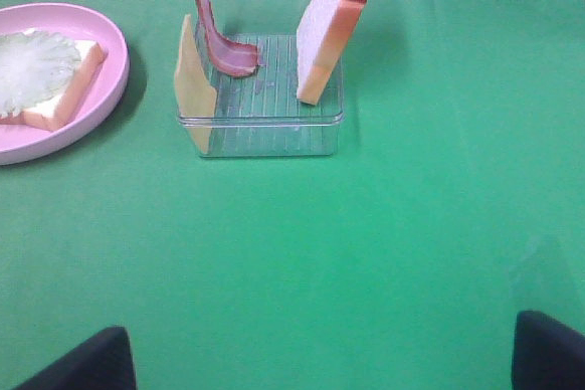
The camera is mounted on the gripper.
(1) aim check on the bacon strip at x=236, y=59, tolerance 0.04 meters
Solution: No
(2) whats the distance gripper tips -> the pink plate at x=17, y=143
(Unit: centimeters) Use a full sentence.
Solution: The distance separating the pink plate at x=17, y=143 from the fingertips is 42.2 centimeters.
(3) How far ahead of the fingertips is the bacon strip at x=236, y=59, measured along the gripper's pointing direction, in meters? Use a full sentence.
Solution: The axial distance from the jaws to the bacon strip at x=236, y=59 is 0.426 meters.
